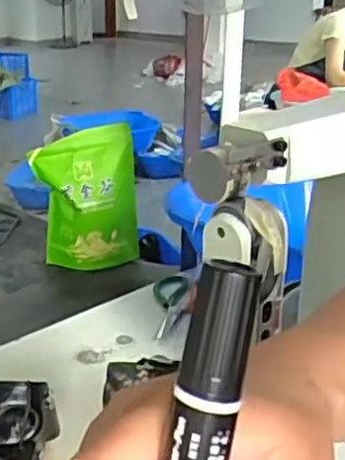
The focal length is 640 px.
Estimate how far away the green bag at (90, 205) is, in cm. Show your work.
Edge pixels: (86, 128), (85, 271)
Actual size ~ 28.4 cm
Size in pixels = sqrt((86 - 85)**2 + (271 - 128)**2) = 143 px
Distance from the camera = focal length * actual size / size in pixels = 640 * 28.4 / 143 = 127.1 cm
